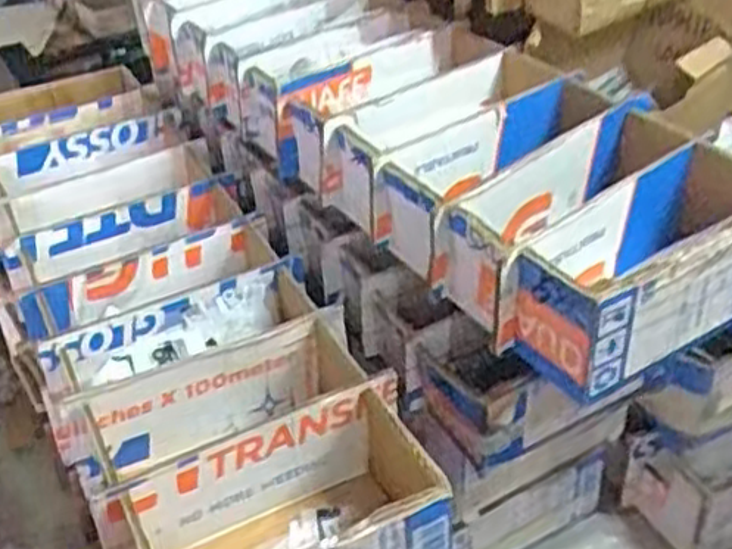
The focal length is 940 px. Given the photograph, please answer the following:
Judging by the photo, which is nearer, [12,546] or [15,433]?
[12,546]

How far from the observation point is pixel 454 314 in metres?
0.593

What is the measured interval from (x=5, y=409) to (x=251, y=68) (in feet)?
1.406

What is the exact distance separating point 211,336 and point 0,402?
1.185 ft

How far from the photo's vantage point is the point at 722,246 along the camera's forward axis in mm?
502

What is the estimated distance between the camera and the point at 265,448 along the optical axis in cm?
52.5

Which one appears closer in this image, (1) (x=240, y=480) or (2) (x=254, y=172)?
(1) (x=240, y=480)

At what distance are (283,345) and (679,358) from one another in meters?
0.264

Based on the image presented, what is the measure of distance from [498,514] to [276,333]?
0.221 m

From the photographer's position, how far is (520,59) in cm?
69.6

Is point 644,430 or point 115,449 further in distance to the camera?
point 644,430

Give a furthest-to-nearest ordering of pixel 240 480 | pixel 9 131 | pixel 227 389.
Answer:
pixel 9 131 → pixel 227 389 → pixel 240 480

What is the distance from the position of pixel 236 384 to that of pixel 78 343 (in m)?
0.103

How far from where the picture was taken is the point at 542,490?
68.9 cm

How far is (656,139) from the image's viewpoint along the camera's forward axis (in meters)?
0.646

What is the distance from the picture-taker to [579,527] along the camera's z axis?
73.5cm

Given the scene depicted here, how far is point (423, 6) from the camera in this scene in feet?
2.603

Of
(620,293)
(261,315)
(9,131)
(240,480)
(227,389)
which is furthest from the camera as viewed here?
(9,131)

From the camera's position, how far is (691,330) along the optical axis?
20.82 inches

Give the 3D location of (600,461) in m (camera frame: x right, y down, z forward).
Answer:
(0.174, 0.140, 0.716)

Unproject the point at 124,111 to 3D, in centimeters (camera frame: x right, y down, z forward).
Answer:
(-22.7, -15.3, 87.0)

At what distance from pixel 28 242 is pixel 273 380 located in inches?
8.66

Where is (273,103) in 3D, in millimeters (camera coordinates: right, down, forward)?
(-68, -125, 687)
